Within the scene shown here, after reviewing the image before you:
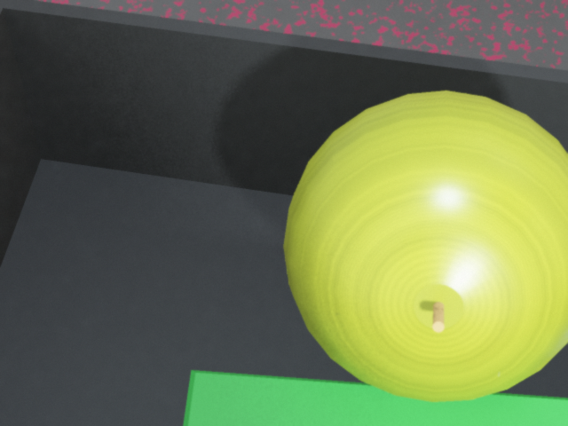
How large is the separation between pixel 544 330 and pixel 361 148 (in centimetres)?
5.9

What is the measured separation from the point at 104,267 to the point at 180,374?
4.7 centimetres

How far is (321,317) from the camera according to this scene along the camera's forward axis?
11.83 inches

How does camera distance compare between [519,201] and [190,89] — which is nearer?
[519,201]

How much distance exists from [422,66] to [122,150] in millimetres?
112

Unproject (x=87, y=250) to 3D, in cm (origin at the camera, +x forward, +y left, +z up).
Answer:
(41.6, 6.4, -1.2)

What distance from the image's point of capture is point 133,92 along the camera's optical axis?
401mm

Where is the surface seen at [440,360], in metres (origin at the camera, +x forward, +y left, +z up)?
(0.291, -0.036, -0.033)

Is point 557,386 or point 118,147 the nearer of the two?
point 557,386

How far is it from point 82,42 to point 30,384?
0.104 metres

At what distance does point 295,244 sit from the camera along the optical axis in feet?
0.998

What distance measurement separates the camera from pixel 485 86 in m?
0.369

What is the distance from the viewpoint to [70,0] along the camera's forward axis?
1596 millimetres

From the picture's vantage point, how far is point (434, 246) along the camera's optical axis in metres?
0.282

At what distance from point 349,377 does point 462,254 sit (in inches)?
4.59

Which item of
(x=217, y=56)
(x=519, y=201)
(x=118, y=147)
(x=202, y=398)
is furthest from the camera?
(x=118, y=147)

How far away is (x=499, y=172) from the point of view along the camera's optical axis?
0.935ft

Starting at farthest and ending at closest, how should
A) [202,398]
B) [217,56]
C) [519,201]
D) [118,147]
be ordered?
[118,147] > [217,56] > [202,398] > [519,201]

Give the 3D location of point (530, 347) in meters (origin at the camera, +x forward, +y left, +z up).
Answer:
(0.293, -0.056, -0.031)

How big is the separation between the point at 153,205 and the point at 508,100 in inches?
4.92

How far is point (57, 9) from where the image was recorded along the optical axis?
1.246ft

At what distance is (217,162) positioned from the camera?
42.2cm

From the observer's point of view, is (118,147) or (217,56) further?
(118,147)
